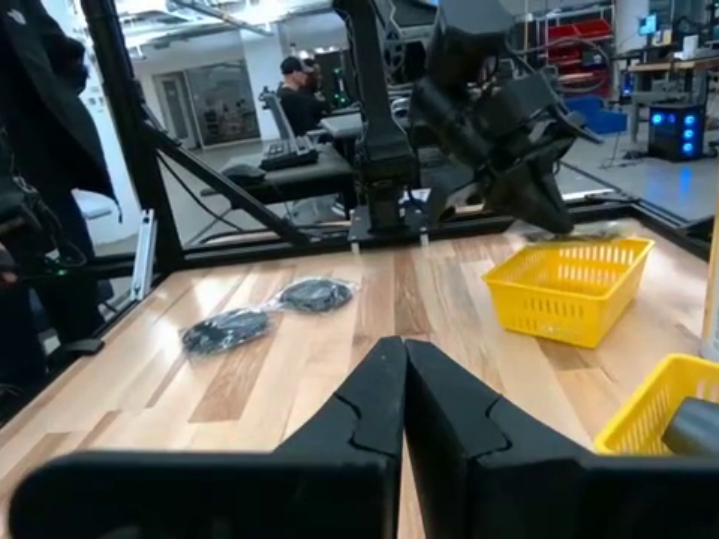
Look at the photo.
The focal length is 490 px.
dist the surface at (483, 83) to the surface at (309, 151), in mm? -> My estimate is 839mm.
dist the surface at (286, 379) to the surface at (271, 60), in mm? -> My estimate is 4756mm.
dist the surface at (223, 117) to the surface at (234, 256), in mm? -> My estimate is 4362mm.
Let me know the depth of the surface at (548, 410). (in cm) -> It's roughly 36.3cm from the lens.
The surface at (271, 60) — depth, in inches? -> Looks like 183.2in.
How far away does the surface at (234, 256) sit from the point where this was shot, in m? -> That's 0.800m.
